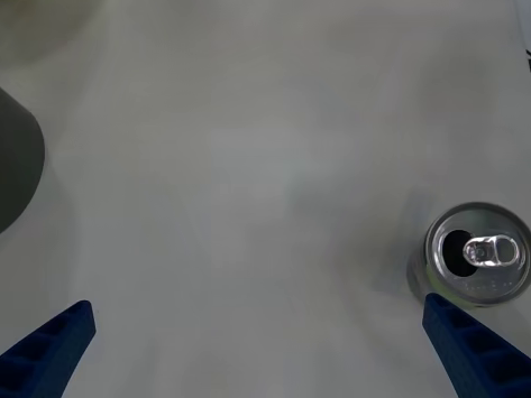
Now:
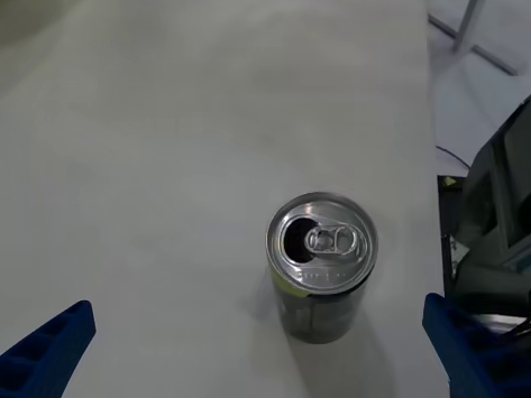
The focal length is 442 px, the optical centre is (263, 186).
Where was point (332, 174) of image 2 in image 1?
[431, 138]
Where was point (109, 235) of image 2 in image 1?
[227, 237]
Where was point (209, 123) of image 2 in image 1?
[291, 103]
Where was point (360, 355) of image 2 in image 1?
[494, 317]
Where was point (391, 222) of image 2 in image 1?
[501, 181]
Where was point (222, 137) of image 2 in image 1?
[309, 115]
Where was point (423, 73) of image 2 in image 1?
[508, 3]
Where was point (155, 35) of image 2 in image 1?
[205, 8]
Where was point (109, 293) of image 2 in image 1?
[244, 292]
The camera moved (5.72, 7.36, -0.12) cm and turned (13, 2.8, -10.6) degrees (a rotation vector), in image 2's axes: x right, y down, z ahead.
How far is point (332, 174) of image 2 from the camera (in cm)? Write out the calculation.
In image 1: (431, 138)
Lens distortion: small
Without the rotation = (431, 138) rotated by (-13, -2.8, 10.6) degrees = (405, 268)
Parallax in y = 268 − 174 = 94 px
Pixels from centre = 268 − 186 = 82 px
Depth = (focal length × move down − pixels from centre × move ahead) / parallax = (442 × 7.36 − 82 × (-0.12)) / 94 = (3253.12 − (-9.84)) / 94 = 3262.96 / 94 = 34.7 cm
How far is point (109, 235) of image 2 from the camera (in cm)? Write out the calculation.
In image 1: (227, 237)
Lens distortion: small
Without the rotation = (227, 237) rotated by (-13, -2.8, 10.6) degrees = (184, 333)
Parallax in y = 333 − 235 = 98 px
Pixels from centre = 333 − 186 = 147 px
Depth = (focal length × move down − pixels from centre × move ahead) / parallax = (442 × 7.36 − 147 × (-0.12)) / 98 = (3253.12 − (-17.64)) / 98 = 3270.76 / 98 = 33.4 cm
